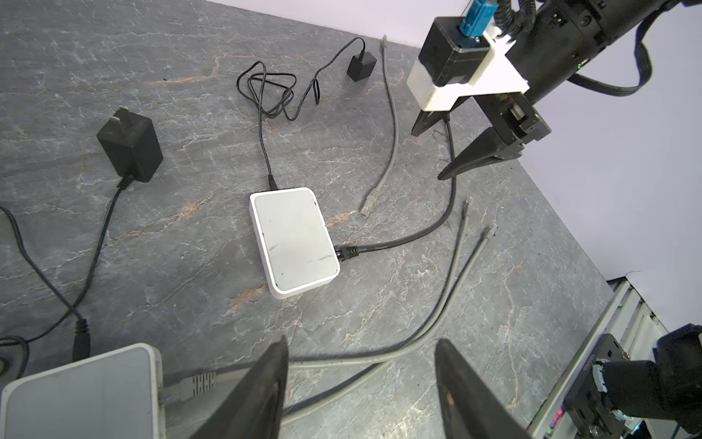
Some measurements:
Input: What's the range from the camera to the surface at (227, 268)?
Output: roughly 0.237 m
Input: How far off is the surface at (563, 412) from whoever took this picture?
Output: roughly 0.319 m
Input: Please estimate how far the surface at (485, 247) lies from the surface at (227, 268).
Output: roughly 0.377 m
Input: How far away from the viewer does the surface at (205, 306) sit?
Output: roughly 0.216 m
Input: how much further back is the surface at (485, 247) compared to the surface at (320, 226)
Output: roughly 0.133 m
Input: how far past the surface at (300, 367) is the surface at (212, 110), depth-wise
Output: roughly 0.095 m
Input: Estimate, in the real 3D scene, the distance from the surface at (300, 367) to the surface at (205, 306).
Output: roughly 0.097 m
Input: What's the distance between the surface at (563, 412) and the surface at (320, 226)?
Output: roughly 0.384 m
